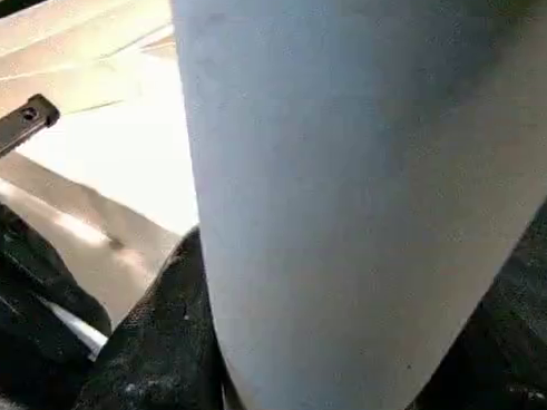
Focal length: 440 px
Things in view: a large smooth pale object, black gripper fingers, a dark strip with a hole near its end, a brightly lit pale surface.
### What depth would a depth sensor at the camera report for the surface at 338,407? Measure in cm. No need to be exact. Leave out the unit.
7

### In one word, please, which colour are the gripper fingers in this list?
Black

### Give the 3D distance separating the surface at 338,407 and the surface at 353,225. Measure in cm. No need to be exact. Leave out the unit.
4

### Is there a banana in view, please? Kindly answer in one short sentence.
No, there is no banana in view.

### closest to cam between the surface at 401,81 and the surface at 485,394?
surface at 401,81

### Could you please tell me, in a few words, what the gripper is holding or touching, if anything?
A smooth, pale grey object

